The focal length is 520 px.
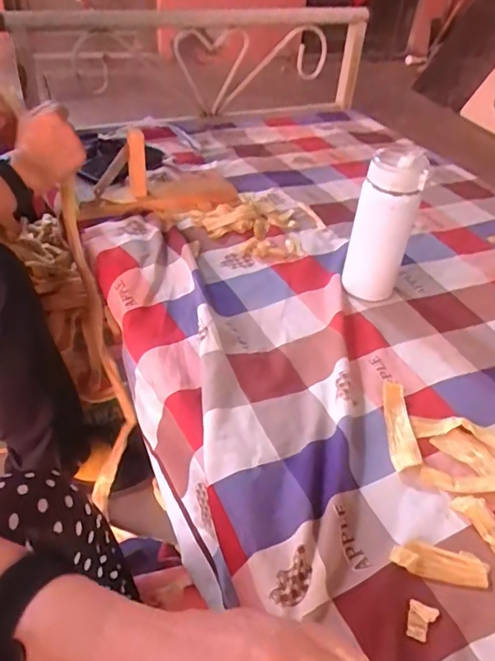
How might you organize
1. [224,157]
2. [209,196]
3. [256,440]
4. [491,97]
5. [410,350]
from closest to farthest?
1. [256,440]
2. [410,350]
3. [209,196]
4. [224,157]
5. [491,97]

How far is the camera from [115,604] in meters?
0.24

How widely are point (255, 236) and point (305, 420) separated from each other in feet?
1.12

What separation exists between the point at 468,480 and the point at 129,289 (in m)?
0.47

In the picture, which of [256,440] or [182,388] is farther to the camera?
[182,388]

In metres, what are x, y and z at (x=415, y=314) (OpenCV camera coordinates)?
(0.224, -0.021, 0.697)

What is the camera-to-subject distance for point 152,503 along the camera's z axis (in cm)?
87.5

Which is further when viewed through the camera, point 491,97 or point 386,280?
point 491,97

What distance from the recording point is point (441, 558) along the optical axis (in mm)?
428

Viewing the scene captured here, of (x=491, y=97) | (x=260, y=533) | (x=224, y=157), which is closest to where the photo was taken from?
(x=260, y=533)

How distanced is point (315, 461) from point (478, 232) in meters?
0.55

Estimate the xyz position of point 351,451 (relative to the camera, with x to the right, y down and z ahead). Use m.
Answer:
(0.103, 0.119, 0.515)

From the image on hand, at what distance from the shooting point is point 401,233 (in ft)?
2.11

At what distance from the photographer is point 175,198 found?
0.91m

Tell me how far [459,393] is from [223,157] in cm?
66.9

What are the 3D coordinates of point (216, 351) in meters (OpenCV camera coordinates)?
(-0.035, 0.024, 0.588)

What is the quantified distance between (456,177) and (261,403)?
2.293ft

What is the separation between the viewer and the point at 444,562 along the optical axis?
0.42m

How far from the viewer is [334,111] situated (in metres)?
1.24

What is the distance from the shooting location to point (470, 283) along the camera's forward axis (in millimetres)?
767

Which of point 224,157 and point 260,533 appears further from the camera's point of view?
point 224,157

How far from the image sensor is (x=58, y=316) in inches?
31.84

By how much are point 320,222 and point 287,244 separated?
82 millimetres
